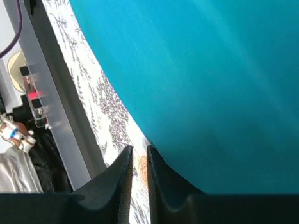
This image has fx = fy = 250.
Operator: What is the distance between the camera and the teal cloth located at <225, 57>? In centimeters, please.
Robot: Around 9.0 centimeters.
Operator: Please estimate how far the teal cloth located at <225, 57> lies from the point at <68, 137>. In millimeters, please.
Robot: Estimated: 402 millimeters.
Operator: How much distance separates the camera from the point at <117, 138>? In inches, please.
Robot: The point at <117, 138> sits about 7.9 inches away.
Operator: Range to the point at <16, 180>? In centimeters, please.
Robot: I'd estimate 95.0 centimeters.
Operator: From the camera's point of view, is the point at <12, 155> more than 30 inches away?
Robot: Yes
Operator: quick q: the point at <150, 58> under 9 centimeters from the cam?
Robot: No
